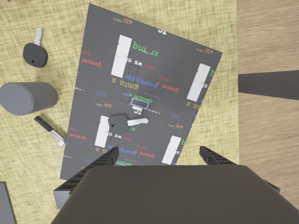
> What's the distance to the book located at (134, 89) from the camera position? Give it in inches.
Approximately 6.2 in
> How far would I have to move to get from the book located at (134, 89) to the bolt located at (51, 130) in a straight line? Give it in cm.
Approximately 13.4 cm
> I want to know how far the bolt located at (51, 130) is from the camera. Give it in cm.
Approximately 17.6 cm
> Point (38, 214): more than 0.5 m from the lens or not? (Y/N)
N
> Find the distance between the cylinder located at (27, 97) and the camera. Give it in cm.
Approximately 13.2 cm
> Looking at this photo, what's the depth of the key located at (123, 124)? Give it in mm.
Approximately 165 mm
